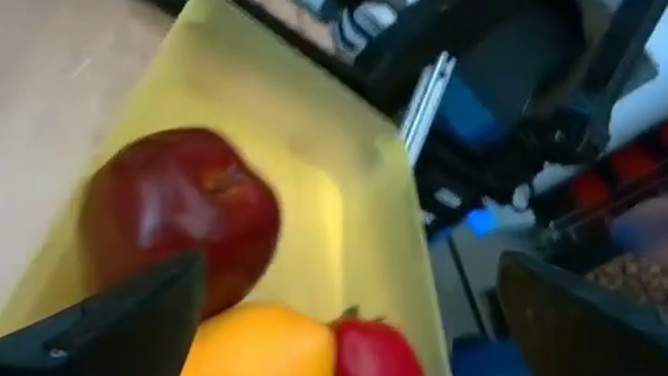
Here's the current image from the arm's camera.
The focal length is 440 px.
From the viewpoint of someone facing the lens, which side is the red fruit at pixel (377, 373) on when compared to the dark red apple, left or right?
left
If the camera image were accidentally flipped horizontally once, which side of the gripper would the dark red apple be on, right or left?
right
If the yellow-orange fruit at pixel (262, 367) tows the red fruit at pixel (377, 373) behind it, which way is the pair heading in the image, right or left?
left
